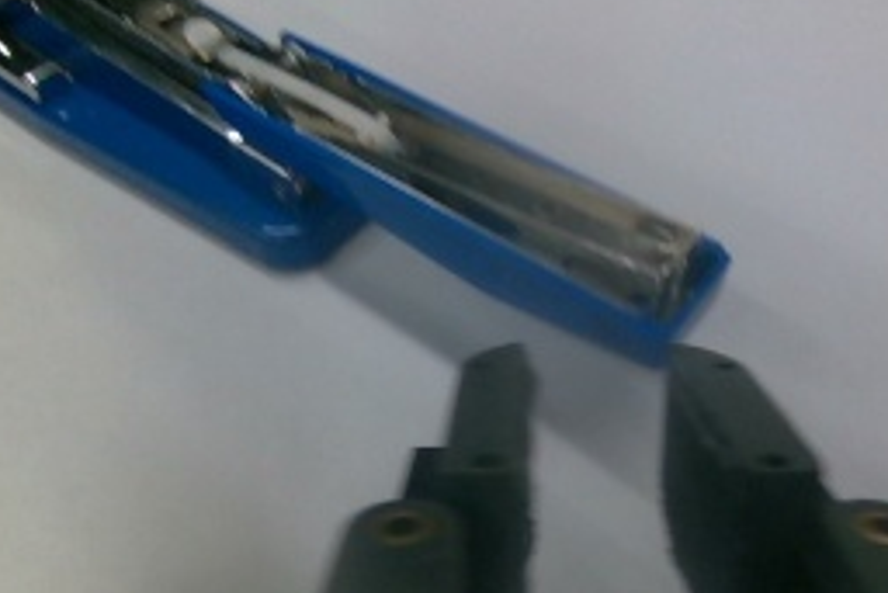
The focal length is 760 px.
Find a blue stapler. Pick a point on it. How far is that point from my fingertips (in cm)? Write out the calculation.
Where the fingertips would meet: at (589, 403), depth ≈ 11.2 cm
Blue stapler: at (241, 126), depth ≈ 16.3 cm
Ahead = object depth − fingertip depth = 16.3 − 11.2 = 5.1 cm
Right of the fingertips ≈ -7.1 cm
Down from the fingertips ≈ -5.7 cm
Straight-line distance = √(ahead² + right² + down²) = √(5.1² + (-7.1)² + (-5.7)²) = 10.4 cm
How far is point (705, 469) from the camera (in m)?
0.08
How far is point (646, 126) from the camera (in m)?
0.20
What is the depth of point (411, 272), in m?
0.17
